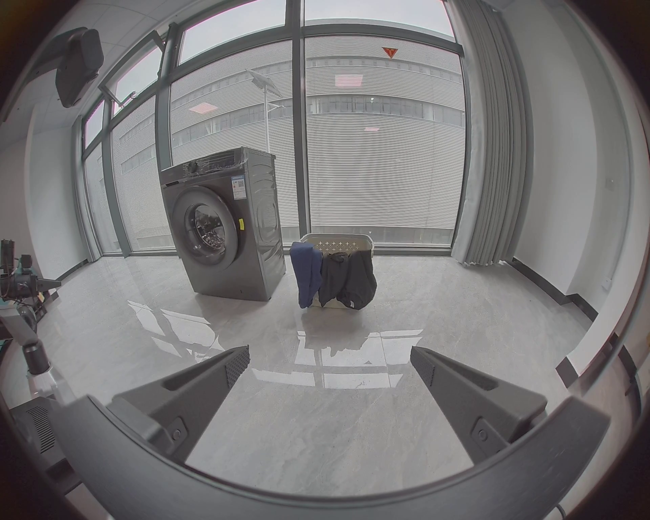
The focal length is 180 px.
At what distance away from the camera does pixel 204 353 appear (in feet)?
2.16

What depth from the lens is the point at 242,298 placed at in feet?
3.32

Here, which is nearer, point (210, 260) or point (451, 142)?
point (210, 260)

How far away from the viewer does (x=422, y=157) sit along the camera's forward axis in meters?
1.26

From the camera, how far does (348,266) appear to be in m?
0.78

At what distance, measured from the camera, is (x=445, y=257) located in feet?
4.91

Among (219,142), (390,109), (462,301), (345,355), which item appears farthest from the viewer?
(219,142)

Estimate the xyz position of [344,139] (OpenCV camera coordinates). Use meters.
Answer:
(0.157, -0.981, 1.258)

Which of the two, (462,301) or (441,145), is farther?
(441,145)

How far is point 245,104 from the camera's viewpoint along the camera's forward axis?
3.689ft

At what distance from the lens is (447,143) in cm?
117.5

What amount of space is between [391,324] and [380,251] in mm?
874

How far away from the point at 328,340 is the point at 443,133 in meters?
1.82

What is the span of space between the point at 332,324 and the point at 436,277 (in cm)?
88.5

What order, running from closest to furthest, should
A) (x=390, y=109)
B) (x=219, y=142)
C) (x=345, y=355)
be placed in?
1. (x=345, y=355)
2. (x=390, y=109)
3. (x=219, y=142)

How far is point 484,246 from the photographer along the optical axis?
120.0 cm

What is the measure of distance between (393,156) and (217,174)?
1.31 m

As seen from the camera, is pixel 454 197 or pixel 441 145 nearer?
pixel 441 145

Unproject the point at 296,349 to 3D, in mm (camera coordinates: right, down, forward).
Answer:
(-129, 390, 716)

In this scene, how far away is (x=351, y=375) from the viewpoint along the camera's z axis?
1.954 ft

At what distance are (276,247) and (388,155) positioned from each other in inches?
46.04

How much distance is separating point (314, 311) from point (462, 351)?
76.3 centimetres

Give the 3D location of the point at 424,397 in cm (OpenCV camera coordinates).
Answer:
(35.1, 49.2, 47.6)
